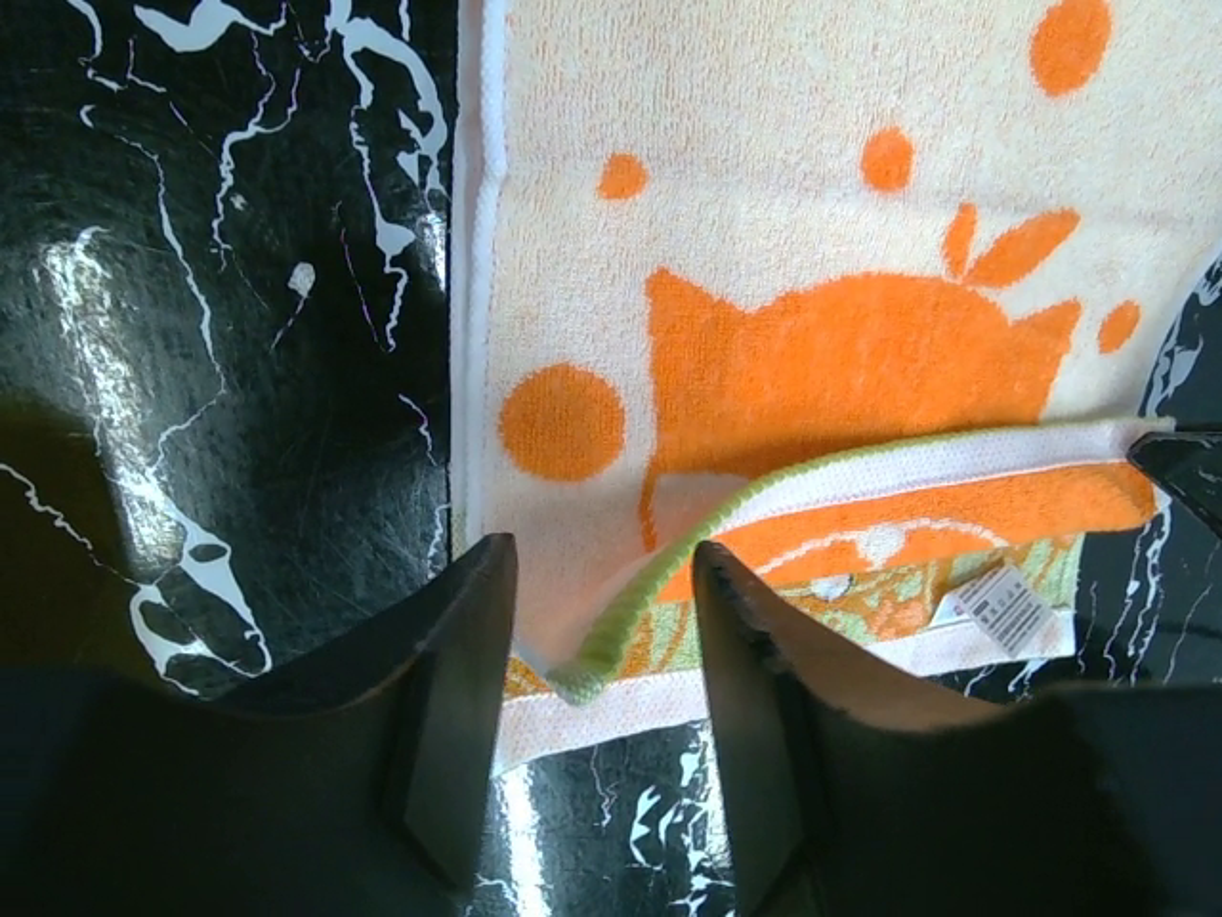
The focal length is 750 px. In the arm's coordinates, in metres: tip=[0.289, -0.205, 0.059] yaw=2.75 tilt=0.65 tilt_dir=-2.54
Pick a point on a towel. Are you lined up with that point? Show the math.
Towel: at (795, 253)
Going straight down, the gripper lands at: (541, 493)
Gap right in the picture ~ 0.067 m
Gap up in the picture ~ 0.057 m
Picture right, in the arm's axes = (cos(yaw), sin(yaw)) = (cos(2.75), sin(2.75)) = (-0.924, 0.382)
Picture up, in the arm's axes = (-sin(yaw), cos(yaw)) = (-0.382, -0.924)
Move = gap right * picture right + gap up * picture up = 0.067 * (-0.924, 0.382) + 0.057 * (-0.382, -0.924) = (-0.084, -0.027) m
Target = tip + move = (0.289, -0.205) + (-0.084, -0.027) = (0.205, -0.232) m
Distance to move = sqrt((-0.084)**2 + (-0.027)**2) = 0.088 m
Lined up (within 0.02 m)? 0.088 >= 0.02, so no
